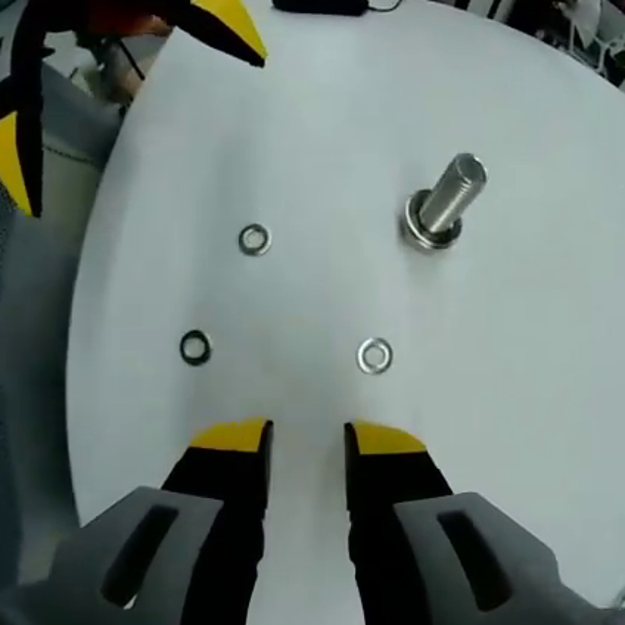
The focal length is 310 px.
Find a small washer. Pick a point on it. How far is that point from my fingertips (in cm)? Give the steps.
Where the fingertips would meet: pixel (304, 430), depth: about 12.5 cm
Small washer: pixel (375, 354), depth: about 15.9 cm
Forward = object depth - fingertip depth = 15.9 - 12.5 = 3.4 cm
Right of the fingertips: about 3.8 cm
Down from the fingertips: about -2.6 cm
Straight-line distance = sqrt(forward^2 + right^2 + down^2) = sqrt(3.4^2 + 3.8^2 + (-2.6)^2) = 5.7 cm
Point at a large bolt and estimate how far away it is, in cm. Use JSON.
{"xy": [434, 213], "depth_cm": 14.4}
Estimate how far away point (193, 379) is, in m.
0.158
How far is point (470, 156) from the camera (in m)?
0.115
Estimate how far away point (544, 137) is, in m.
0.201
